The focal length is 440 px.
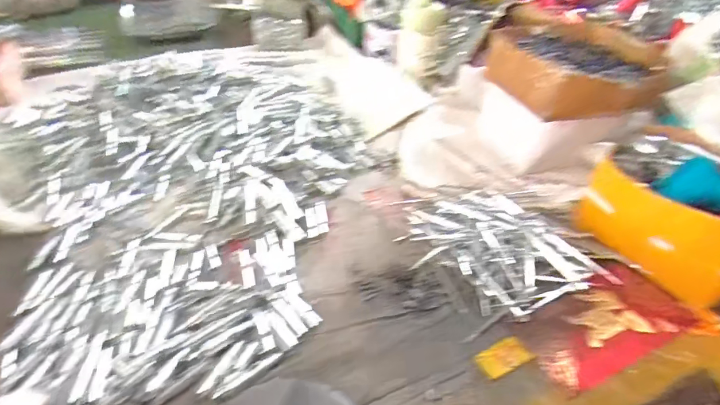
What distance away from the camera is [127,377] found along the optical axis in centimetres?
34.5

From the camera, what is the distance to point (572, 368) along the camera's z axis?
366mm

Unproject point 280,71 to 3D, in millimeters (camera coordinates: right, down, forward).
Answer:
(-144, -238, 799)

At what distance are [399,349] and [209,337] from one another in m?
0.164

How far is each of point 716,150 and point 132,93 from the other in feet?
2.463

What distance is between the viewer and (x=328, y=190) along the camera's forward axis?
54.6 centimetres

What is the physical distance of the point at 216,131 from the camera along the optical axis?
0.610m

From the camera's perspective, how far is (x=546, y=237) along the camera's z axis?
46.9 centimetres

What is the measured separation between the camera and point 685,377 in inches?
14.08

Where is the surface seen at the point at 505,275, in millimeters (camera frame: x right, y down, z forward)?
(146, 73, 441)

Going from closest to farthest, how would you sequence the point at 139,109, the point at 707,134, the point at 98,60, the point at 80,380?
the point at 80,380, the point at 707,134, the point at 139,109, the point at 98,60

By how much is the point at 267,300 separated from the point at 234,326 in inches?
1.50

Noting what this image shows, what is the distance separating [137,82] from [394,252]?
49.4 cm

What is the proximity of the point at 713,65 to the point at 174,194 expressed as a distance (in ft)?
2.339

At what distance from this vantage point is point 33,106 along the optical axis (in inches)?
27.16

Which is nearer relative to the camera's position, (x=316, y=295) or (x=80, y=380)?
(x=80, y=380)

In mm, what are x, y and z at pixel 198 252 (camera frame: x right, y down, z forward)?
(-170, 53, 464)

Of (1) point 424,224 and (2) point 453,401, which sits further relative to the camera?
(1) point 424,224

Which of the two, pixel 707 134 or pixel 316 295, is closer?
pixel 316 295

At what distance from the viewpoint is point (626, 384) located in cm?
34.7

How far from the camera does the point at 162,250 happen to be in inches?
18.31

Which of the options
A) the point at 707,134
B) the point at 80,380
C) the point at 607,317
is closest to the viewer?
the point at 80,380

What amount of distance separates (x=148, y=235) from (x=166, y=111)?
23.9cm
